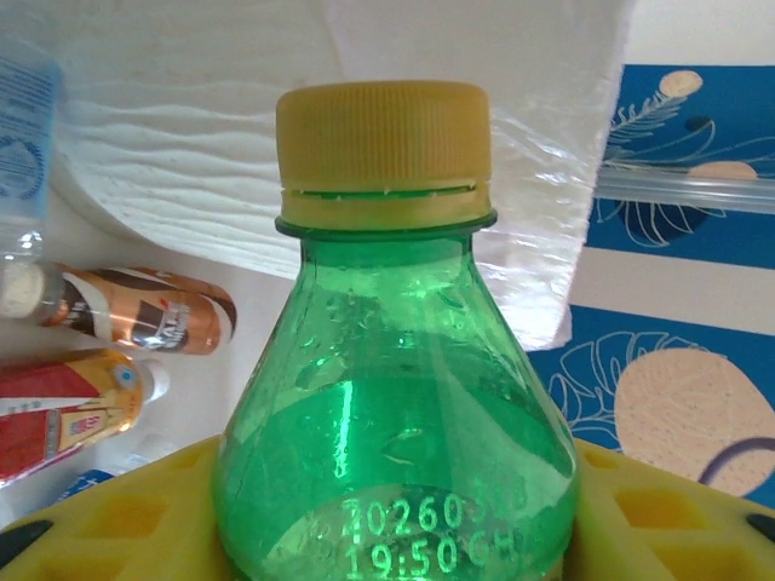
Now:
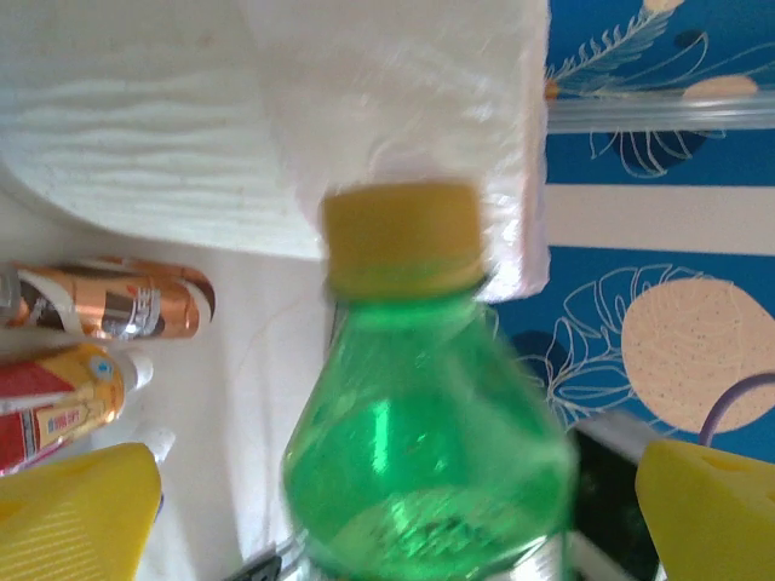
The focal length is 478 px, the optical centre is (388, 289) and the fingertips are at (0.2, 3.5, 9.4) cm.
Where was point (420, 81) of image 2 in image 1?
[502, 142]
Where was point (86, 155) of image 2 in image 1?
[155, 171]
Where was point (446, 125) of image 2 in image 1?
[516, 185]
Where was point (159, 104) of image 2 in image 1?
[241, 133]
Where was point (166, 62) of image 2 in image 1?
[257, 97]
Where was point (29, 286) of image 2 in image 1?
[72, 287]
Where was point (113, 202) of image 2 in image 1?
[166, 217]
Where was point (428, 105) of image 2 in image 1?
[503, 165]
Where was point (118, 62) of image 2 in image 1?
[210, 93]
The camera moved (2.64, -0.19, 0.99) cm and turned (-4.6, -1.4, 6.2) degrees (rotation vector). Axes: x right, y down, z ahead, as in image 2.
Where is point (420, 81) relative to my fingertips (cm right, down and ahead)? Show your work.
Match in image 1: (502, 142)
Lens distortion: small
With the camera's turn undone = (502, 142) rotated by (4.6, 1.4, -6.2) degrees = (499, 85)
Shift in x = 499 - 420 = 79 px
Pixels from centre = 499 - 388 = 111 px
Depth = (focal length * move right - pixels from centre * move ahead) / shift = (478 * 2.64 - 111 * 0.99) / 79 = (1261.92 - 109.89) / 79 = 1152.03 / 79 = 14.6 cm
Right of the camera = (x - centre x) * depth / focal length = (420 - 388) * 14.6 / 478 = 1.0 cm
Down from the camera = (y - centre y) * depth / focal length = (81 - 289) * 14.6 / 478 = -6.4 cm
Offset = (right, down, depth) - fingertips = (1.0, -6.4, 14.6) - (0.2, 3.5, 9.4) = (0.8, -9.9, 5.2) cm
If I closed now, would that point be between the fingertips? no
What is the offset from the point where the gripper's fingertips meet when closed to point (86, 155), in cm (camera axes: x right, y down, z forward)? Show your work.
Match in image 1: (155, 171)
Lens distortion: small
With the camera's turn undone = (155, 171) rotated by (4.6, 1.4, -6.2) degrees = (151, 157)
Shift in x = 151 - 86 = 65 px
Pixels from centre = 151 - 388 = -237 px
Depth = (focal length * move right - pixels from centre * move ahead) / shift = (478 * 2.64 - (-237) * 0.99) / 65 = (1261.92 - (-234.63)) / 65 = 1496.55 / 65 = 23.0 cm
Right of the camera ~ -14.7 cm
Down from the camera ~ -6.6 cm
Offset = (right, down, depth) - fingertips = (-14.7, -6.6, 23.0) - (0.2, 3.5, 9.4) = (-14.9, -10.1, 13.6) cm
If I closed now, would that point be between the fingertips? no
